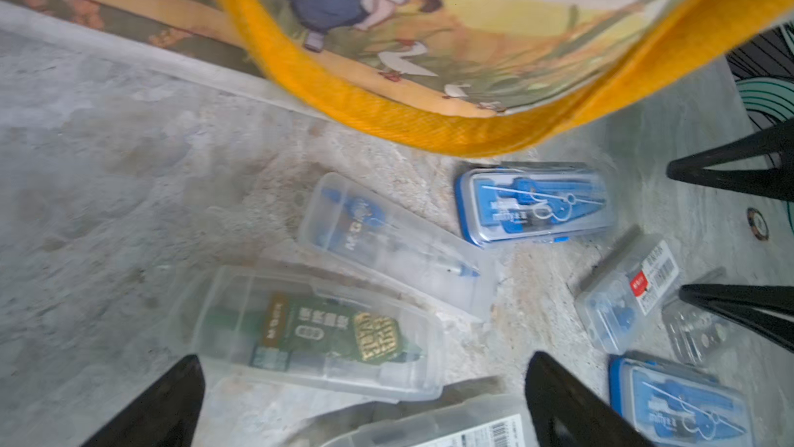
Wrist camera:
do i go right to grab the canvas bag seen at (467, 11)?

yes

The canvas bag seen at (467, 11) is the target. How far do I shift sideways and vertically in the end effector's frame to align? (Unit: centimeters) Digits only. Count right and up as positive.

[3.9, 8.4]

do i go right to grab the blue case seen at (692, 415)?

yes

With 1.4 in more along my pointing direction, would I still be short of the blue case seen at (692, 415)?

yes

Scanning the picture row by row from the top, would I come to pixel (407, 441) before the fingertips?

no

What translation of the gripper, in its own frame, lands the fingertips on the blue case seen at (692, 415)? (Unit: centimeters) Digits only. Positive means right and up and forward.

[25.5, -18.3, 8.7]

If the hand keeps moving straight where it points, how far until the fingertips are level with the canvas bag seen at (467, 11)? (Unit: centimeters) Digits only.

7.7

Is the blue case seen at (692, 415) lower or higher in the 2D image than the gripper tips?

lower

